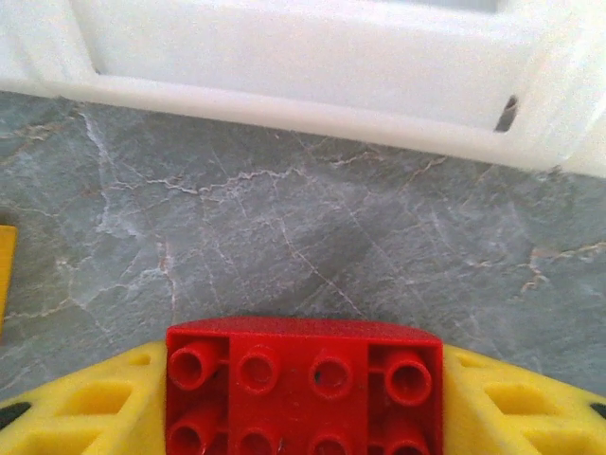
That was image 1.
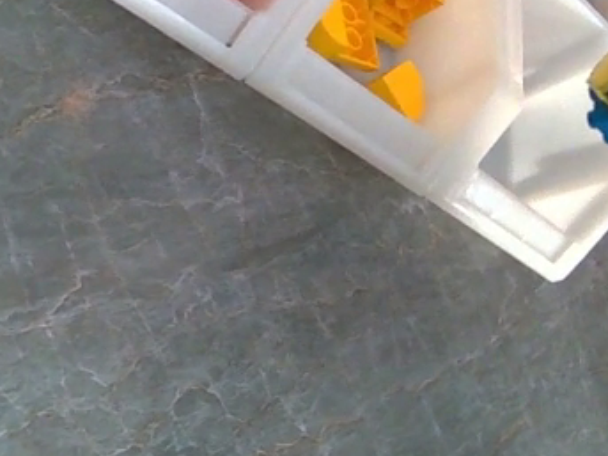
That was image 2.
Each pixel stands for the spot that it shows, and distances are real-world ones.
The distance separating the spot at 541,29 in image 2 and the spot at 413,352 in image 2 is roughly 248 millimeters.
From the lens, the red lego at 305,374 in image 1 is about 77 millimeters away.
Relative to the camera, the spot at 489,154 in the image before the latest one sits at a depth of 80 millimeters.
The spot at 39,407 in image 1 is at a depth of 63 millimeters.
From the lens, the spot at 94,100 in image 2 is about 284 millimeters away.
